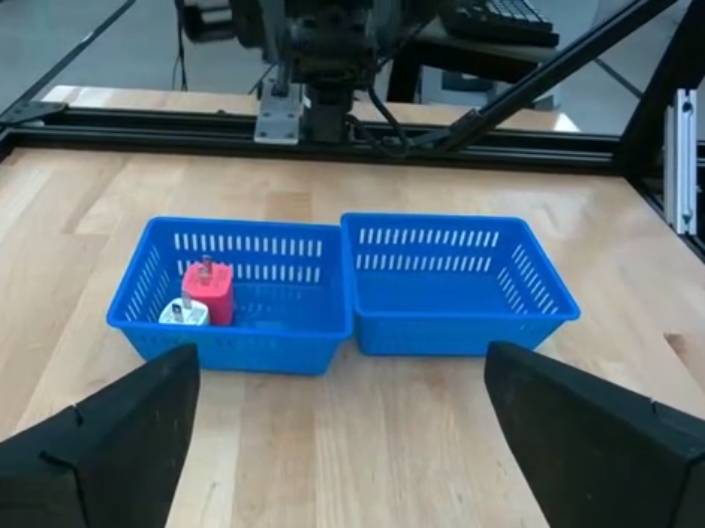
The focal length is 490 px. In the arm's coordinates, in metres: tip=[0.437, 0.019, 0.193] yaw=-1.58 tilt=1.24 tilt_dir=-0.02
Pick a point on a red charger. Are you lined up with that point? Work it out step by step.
Red charger: at (207, 281)
Going straight down, the gripper lands: below the picture
Error right in the picture ≈ -0.068 m
Error up in the picture ≈ 0.189 m
Picture right, in the arm's axes = (cos(yaw), sin(yaw)) = (cos(-1.58), sin(-1.58)) = (-0.009, -1.000)
Picture up, in the arm's axes = (-sin(yaw), cos(yaw)) = (1.000, -0.009)
Move = error right × picture right + error up × picture up = -0.068 × (-0.009, -1.000) + 0.189 × (1.000, -0.009) = (0.190, 0.066) m
Goal = tip + move = (0.437, 0.019) + (0.190, 0.066) = (0.627, 0.085) m
Length of the move = √(0.190² + 0.066²) = 0.201 m
Lined up (within 0.02 m)? 0.201 ≥ 0.02, so no
